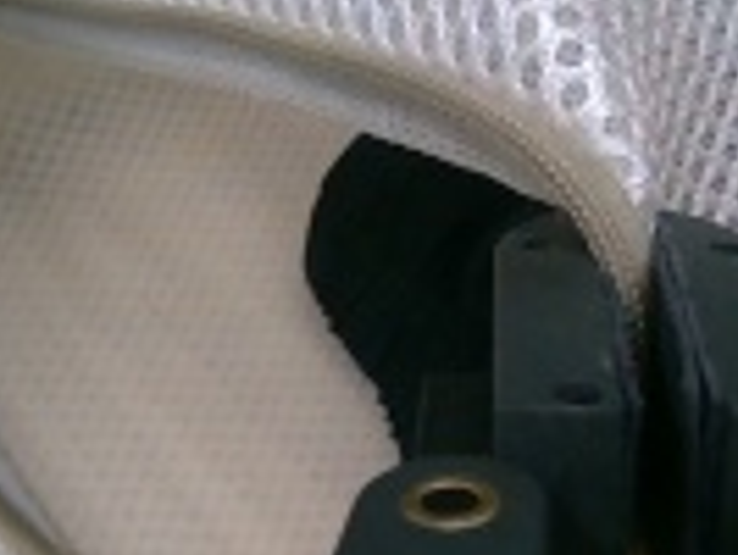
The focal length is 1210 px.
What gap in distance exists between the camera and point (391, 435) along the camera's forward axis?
236 millimetres

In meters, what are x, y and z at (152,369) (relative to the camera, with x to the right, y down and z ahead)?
(-0.042, 0.018, 0.249)

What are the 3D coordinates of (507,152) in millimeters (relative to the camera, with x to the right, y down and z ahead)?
(15, -13, 125)

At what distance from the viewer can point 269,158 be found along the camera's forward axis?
0.268m

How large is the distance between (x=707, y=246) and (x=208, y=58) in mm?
76

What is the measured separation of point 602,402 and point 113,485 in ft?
0.562

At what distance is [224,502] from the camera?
0.233 meters

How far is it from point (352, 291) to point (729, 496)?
0.169 metres

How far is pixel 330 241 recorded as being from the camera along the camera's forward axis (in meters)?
0.250

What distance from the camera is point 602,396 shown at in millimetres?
82

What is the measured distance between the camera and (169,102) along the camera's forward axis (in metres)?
0.275

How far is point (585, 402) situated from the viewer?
8.2 cm

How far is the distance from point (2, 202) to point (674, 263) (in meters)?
0.197

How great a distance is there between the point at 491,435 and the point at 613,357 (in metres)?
0.011

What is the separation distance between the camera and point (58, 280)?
260 mm

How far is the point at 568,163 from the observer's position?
0.116m

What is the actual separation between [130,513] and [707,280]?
162mm

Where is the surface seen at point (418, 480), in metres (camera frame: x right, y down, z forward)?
(0.003, 0.013, 0.076)
